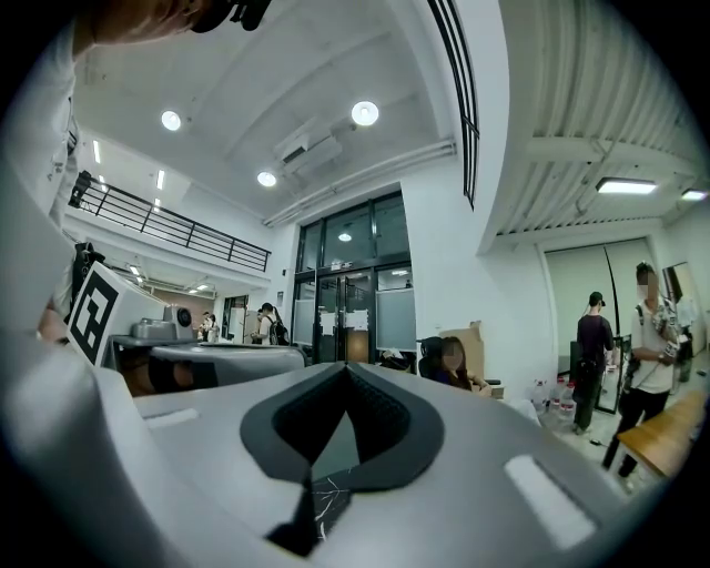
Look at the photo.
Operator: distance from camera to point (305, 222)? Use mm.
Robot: Roughly 5361 mm.
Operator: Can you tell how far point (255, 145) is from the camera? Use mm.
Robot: Roughly 3646 mm.
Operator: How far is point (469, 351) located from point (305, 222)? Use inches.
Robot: Roughly 219.4 in.
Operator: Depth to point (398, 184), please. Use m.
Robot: Roughly 3.846 m.
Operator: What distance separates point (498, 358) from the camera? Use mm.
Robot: Roughly 2028 mm.
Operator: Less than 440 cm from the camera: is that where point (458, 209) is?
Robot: Yes.
